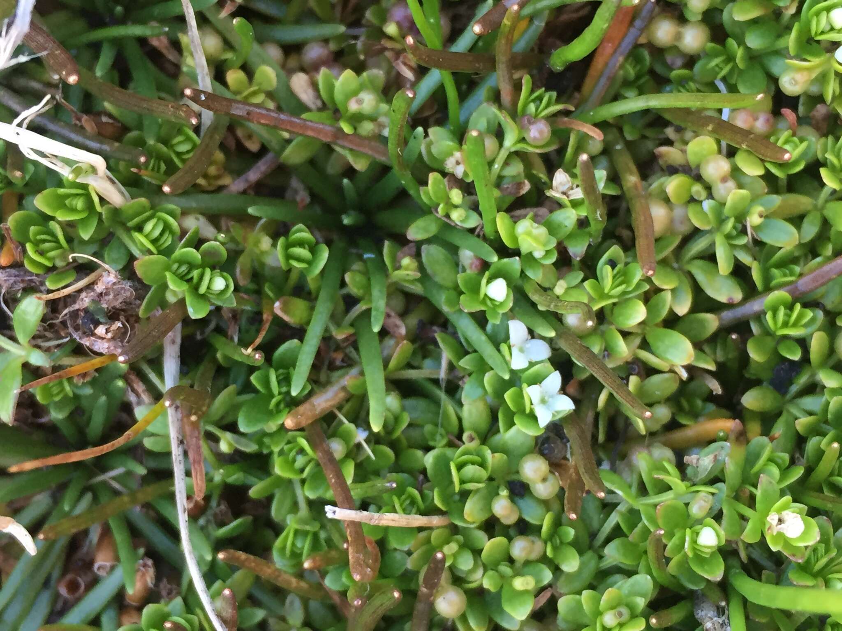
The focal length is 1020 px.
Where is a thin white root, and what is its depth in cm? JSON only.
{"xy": [387, 517], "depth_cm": 10.3}
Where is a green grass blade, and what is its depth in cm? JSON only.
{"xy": [319, 314], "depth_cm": 10.5}
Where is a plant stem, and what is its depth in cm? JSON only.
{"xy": [669, 102], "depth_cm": 10.2}
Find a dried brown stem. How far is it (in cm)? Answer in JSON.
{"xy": [287, 124], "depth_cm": 10.4}
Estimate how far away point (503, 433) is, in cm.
10.5
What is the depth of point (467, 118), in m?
0.109
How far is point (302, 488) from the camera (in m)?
0.107
